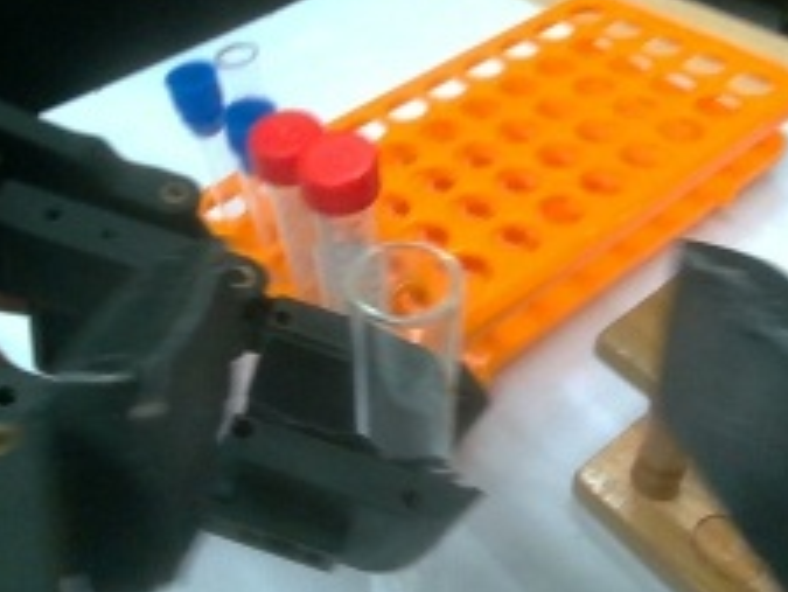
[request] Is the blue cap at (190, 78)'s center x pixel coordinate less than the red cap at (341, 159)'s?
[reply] Yes
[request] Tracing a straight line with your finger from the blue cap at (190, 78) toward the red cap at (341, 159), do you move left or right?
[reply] Right
